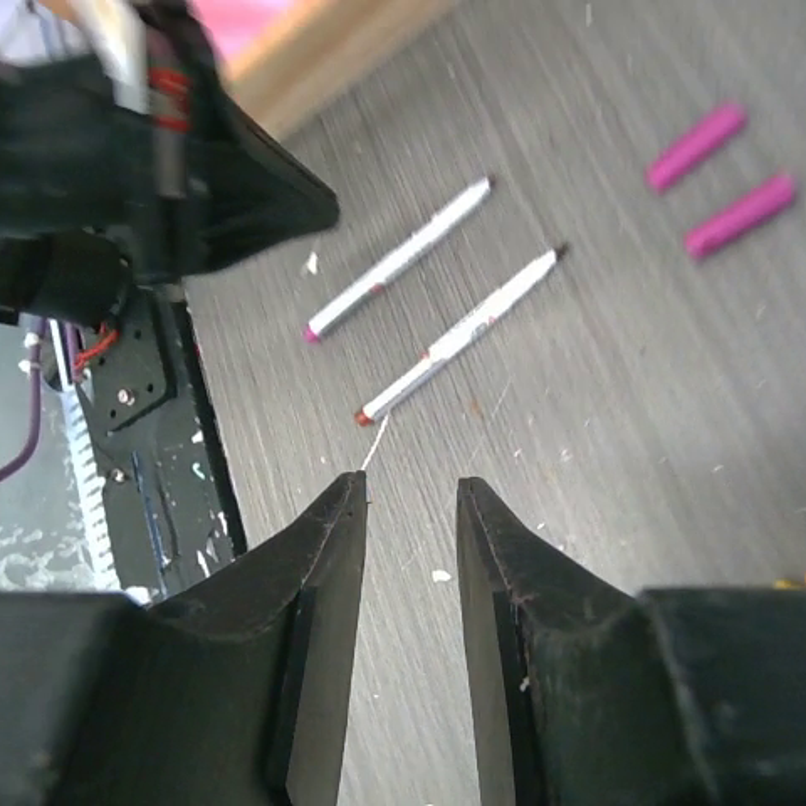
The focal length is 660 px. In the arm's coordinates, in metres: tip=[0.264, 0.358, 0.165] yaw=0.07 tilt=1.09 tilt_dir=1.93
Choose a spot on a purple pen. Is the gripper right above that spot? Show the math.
Purple pen: pixel (724, 121)
Spot straight below the gripper: (589, 496)
Gap right in the picture ≈ 0.066 m
Gap up in the picture ≈ 0.150 m
Picture right, in the arm's axes = (cos(yaw), sin(yaw)) = (cos(0.07), sin(0.07)) = (0.998, 0.070)
Picture up, in the arm's axes = (-sin(yaw), cos(yaw)) = (-0.070, 0.998)
Move = gap right × picture right + gap up × picture up = 0.066 × (0.998, 0.070) + 0.150 × (-0.070, 0.998) = (0.055, 0.154) m
Goal = tip + move = (0.264, 0.358) + (0.055, 0.154) = (0.319, 0.512) m
Distance to move = √(0.055² + 0.154²) = 0.164 m
Lined up (within 0.02 m)? 0.164 ≥ 0.02, so no
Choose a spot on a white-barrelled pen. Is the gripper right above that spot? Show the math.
White-barrelled pen: pixel (403, 256)
Spot straight below the gripper: (589, 496)
Gap right in the picture ≈ -0.092 m
Gap up in the picture ≈ 0.127 m
Picture right, in the arm's axes = (cos(yaw), sin(yaw)) = (cos(0.07), sin(0.07)) = (0.998, 0.070)
Picture up, in the arm's axes = (-sin(yaw), cos(yaw)) = (-0.070, 0.998)
Move = gap right × picture right + gap up × picture up = -0.092 × (0.998, 0.070) + 0.127 × (-0.070, 0.998) = (-0.101, 0.120) m
Goal = tip + move = (0.264, 0.358) + (-0.101, 0.120) = (0.163, 0.478) m
Distance to move = √((-0.101)² + 0.120²) = 0.157 m
Lined up (within 0.02 m)? 0.157 ≥ 0.02, so no
